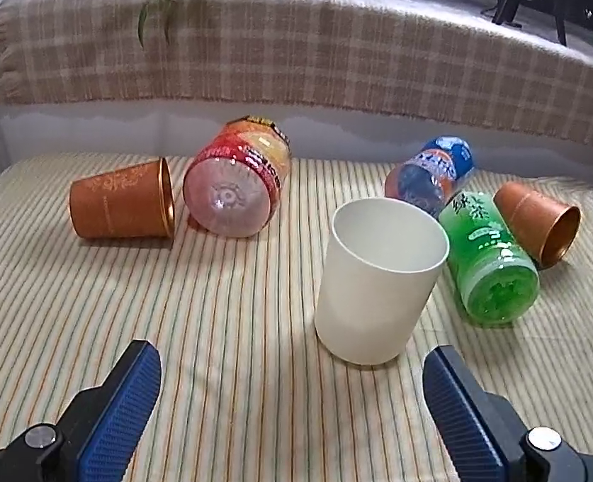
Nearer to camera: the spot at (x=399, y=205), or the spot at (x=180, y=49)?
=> The spot at (x=399, y=205)
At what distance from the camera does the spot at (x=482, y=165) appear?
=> Approx. 0.567m
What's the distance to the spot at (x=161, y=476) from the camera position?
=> Approx. 0.215m
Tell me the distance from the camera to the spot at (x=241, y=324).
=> Approx. 0.313m
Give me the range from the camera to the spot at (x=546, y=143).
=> Approx. 0.557m
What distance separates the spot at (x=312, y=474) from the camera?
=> Approx. 0.227m
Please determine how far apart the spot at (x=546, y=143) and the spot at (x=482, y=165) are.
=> Approx. 0.115m
